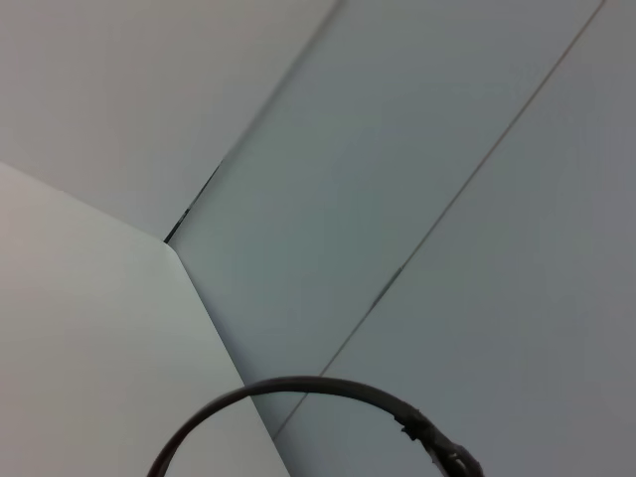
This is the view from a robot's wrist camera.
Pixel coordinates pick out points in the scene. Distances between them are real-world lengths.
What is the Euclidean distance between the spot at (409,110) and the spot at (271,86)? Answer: That's roughly 26.6 cm.
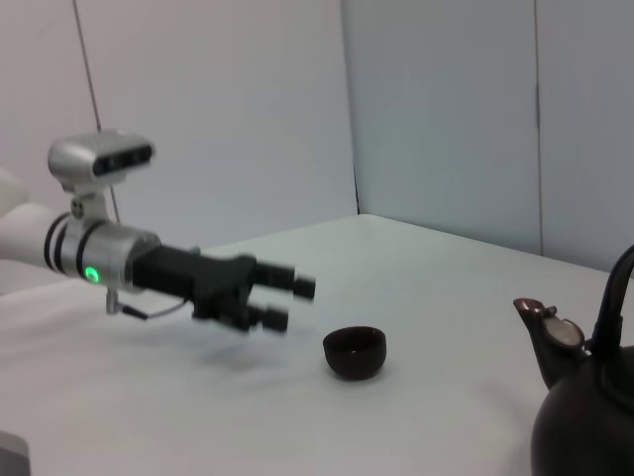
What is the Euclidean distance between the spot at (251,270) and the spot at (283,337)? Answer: That's roughly 9.2 cm.
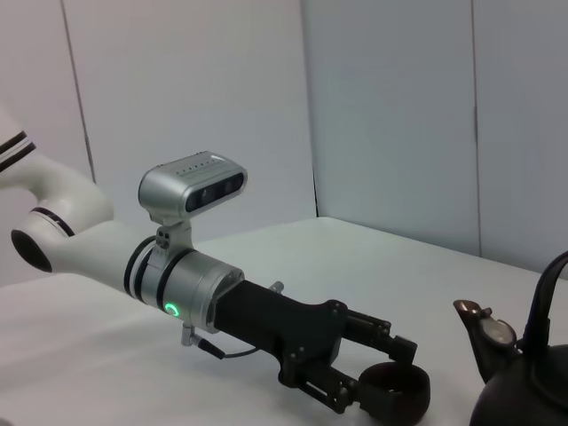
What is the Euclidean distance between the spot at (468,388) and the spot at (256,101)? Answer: That's roughly 66.0 cm.
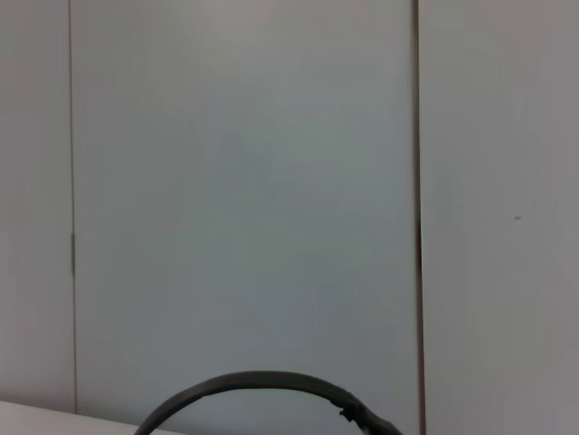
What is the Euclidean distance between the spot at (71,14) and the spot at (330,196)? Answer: That's roughly 37.4 cm.
